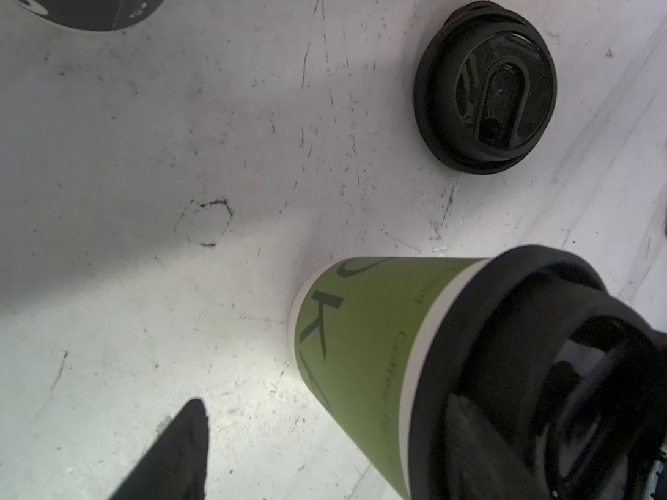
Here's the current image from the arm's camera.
<question>how far sideways is the olive-green paper cup @ <356, 356> from the tool tip
I need it in cm.</question>
<answer>0.8 cm right.</answer>
<question>How far forward along the tool axis does the olive-green paper cup @ <356, 356> sit relative to the gripper's fingertips (cm)?</question>
<answer>3.5 cm.</answer>
